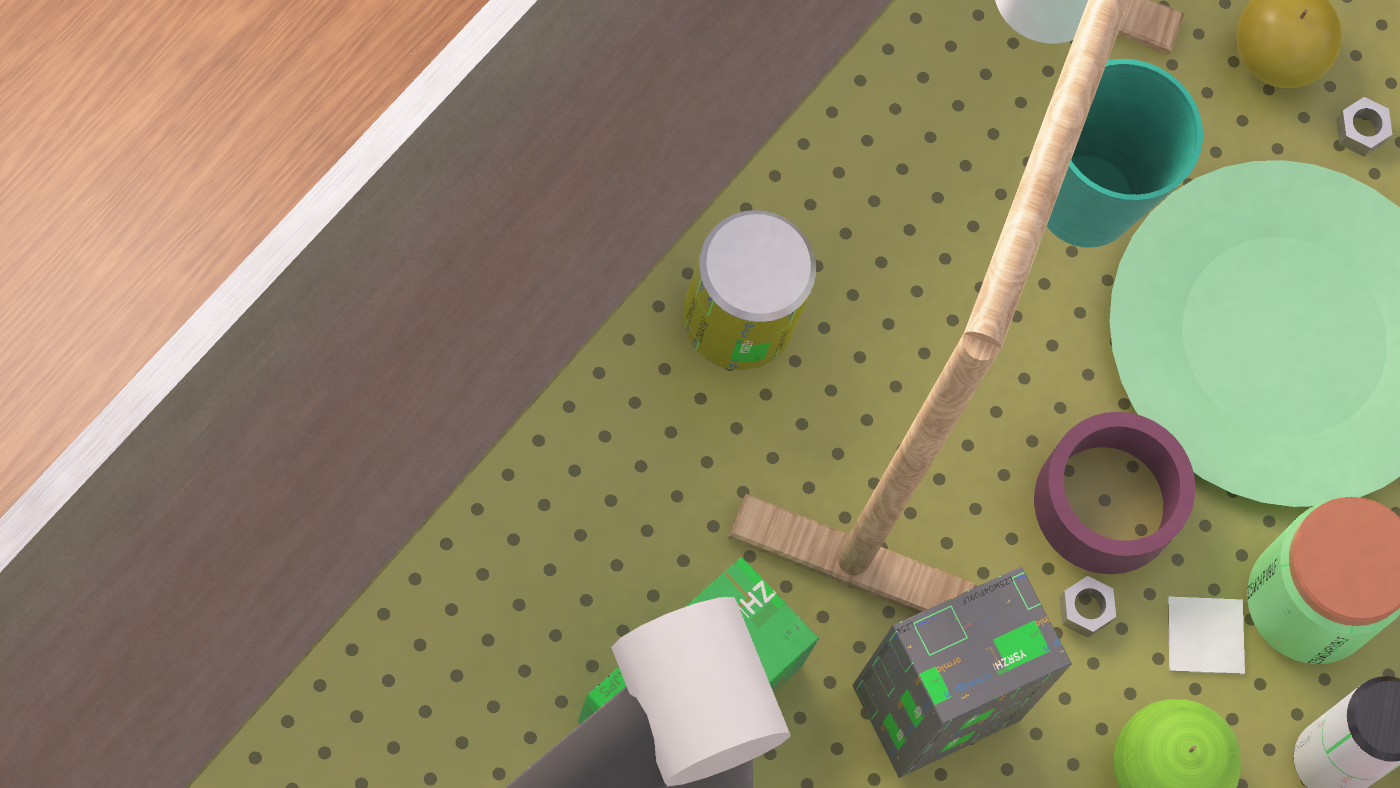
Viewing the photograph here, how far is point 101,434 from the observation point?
200.2 centimetres

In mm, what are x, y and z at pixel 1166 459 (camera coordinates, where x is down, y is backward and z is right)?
(42, -2390, 301)

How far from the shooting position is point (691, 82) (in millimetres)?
2700

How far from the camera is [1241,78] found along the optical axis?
2515 mm

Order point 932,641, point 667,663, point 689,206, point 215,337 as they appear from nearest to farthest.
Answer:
point 667,663
point 215,337
point 932,641
point 689,206

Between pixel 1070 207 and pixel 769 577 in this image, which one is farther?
pixel 769 577

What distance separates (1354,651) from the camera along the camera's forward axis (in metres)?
2.384

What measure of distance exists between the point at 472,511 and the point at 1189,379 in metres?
0.482

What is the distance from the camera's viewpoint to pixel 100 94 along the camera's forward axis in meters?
3.389

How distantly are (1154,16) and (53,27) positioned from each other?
127.4 cm

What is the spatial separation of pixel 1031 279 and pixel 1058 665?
13.54 inches

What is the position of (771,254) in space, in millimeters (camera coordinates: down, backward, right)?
(-88, -2324, 45)

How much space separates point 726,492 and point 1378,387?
0.443 metres

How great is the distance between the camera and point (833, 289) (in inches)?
96.02

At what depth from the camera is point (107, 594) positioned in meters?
2.235

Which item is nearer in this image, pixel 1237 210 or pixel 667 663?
pixel 667 663

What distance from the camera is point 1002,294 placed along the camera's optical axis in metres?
1.936

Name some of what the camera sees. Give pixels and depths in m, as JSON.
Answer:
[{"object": "nut", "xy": [1370, 114], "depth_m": 2.508}, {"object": "cup", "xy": [1127, 153], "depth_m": 2.122}]
